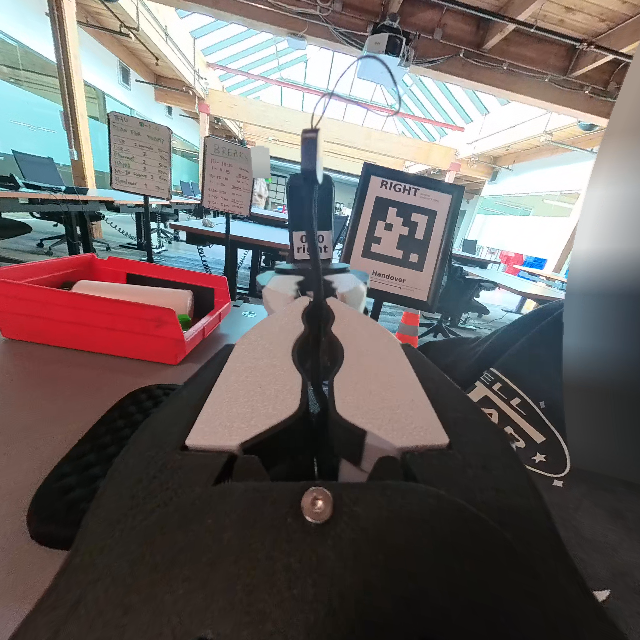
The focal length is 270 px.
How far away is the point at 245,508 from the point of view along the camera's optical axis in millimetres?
49

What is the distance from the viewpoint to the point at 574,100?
11.753 ft

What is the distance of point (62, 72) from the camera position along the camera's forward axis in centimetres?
325.5

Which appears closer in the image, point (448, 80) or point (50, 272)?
point (50, 272)

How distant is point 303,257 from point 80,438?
30.1 centimetres

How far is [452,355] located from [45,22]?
7.314 meters

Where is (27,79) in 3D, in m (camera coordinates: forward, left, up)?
(4.027, 4.387, 3.607)

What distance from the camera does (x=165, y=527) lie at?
47 mm

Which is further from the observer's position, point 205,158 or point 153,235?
point 153,235

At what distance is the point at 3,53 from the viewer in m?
3.697

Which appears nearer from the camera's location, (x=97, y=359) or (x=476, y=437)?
(x=476, y=437)

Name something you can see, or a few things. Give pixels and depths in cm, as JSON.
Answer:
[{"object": "red bin", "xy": [103, 332], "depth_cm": 39.9}, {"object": "small dark block", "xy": [310, 155], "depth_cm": 11.1}, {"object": "grey table", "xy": [52, 398], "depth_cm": 32.4}, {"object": "framed sign", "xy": [398, 235], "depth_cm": 63.2}]

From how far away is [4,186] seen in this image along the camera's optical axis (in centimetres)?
188.7

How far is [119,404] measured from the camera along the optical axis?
308 millimetres

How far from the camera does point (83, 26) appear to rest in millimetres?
4142

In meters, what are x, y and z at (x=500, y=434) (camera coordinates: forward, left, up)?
(0.065, -0.044, -0.028)

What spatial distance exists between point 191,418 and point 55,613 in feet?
0.116

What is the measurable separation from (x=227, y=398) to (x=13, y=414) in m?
0.389
